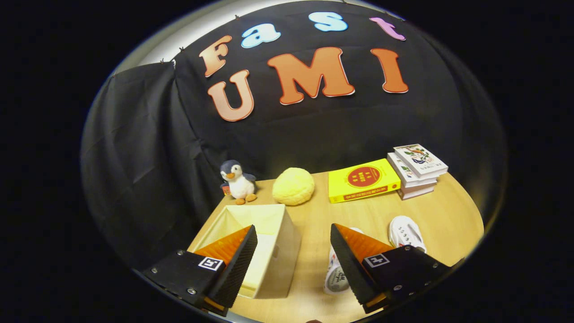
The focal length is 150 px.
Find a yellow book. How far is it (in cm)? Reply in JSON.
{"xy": [363, 179], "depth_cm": 48.6}
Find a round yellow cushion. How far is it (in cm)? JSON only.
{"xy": [293, 186], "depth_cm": 50.6}
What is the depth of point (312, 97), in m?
0.60
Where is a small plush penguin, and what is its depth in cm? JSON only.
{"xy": [237, 181], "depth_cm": 63.6}
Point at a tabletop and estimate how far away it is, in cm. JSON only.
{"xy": [314, 215], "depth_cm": 46.7}
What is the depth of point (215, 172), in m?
1.01
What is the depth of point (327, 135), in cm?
68.5
